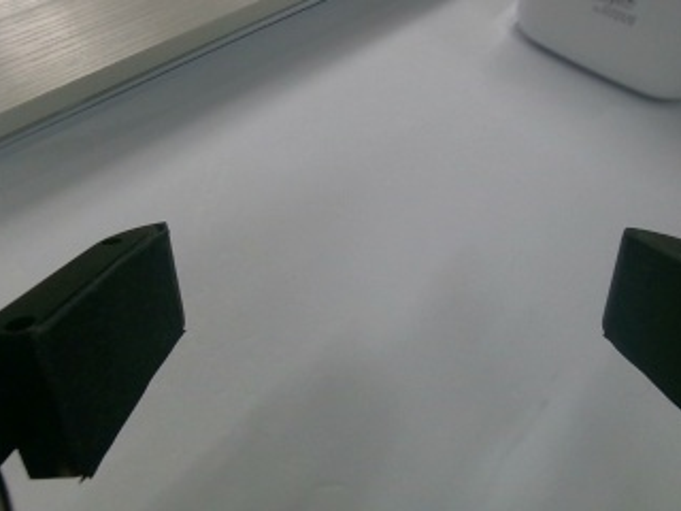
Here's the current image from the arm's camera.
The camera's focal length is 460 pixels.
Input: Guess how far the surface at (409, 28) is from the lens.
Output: About 249 mm.
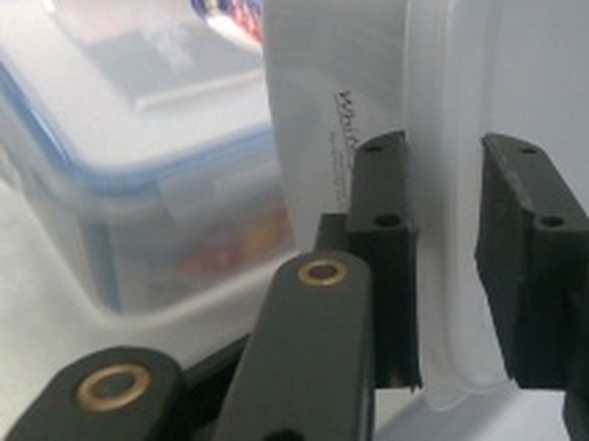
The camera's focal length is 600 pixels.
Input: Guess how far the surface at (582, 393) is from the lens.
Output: About 77 mm.
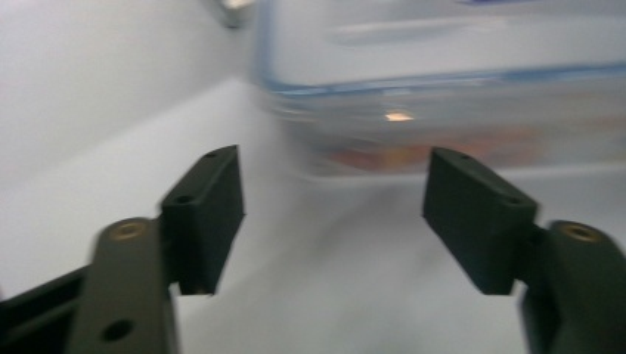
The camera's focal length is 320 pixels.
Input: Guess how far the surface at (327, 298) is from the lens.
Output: About 132 mm.
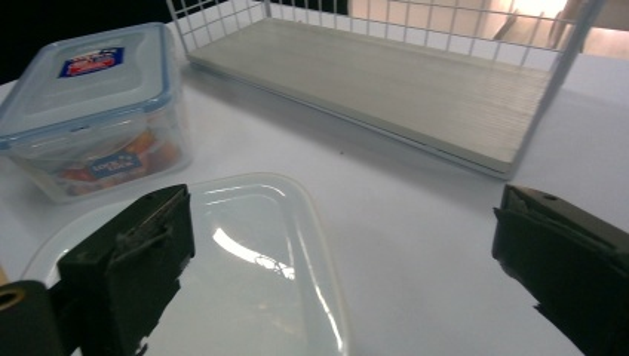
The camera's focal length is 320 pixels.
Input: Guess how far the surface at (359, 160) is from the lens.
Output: About 260 mm.
